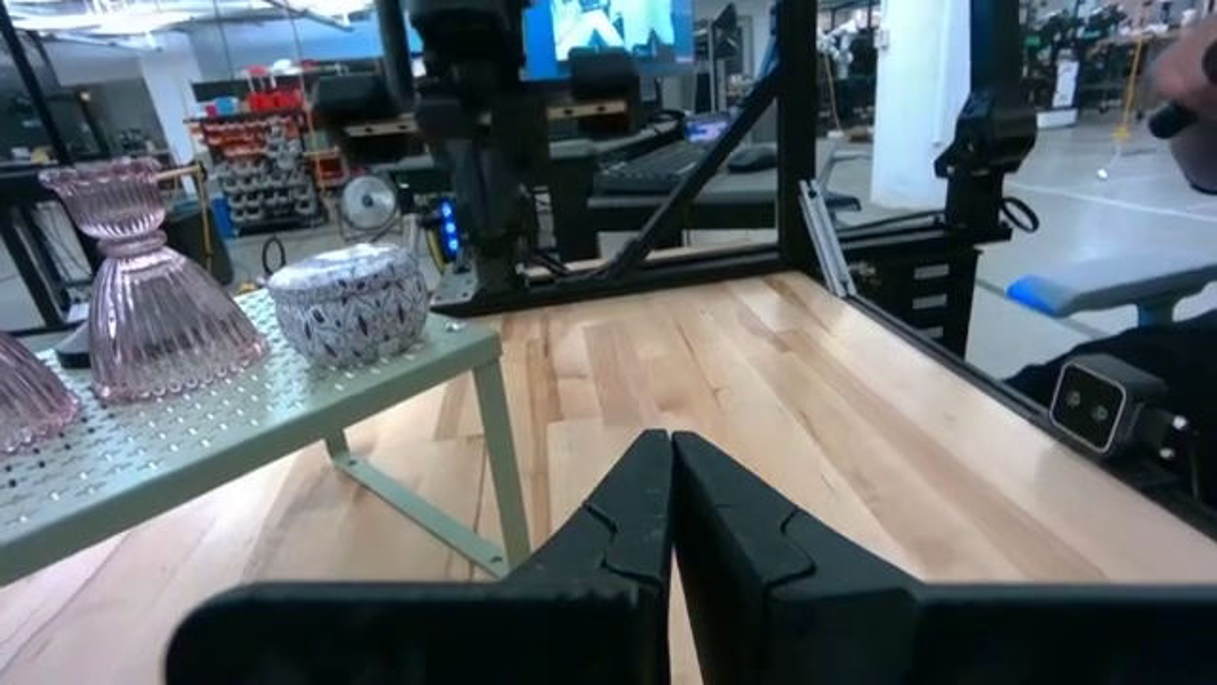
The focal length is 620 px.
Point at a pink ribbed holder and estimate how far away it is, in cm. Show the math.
Position in the image: (175, 339)
Endpoints: (127, 158), (185, 389)
Span in pixels = sqrt((185 - 127)^2 + (389 - 158)^2) = 238 px
True span: about 9.5 cm
Distance = focal length * true span / span in pixels = 620 * 9.5 / 238 = 24.7 cm
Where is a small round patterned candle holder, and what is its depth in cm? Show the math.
Position in the image: (348, 293)
Endpoints: (279, 327), (425, 283)
Span in pixels = sqrt((425 - 279)^2 + (327 - 283)^2) = 152 px
True span: about 6.1 cm
Distance = focal length * true span / span in pixels = 620 * 6.1 / 152 = 24.9 cm
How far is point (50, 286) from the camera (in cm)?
358.0
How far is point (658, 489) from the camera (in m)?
0.081
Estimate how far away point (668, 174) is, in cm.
94.4
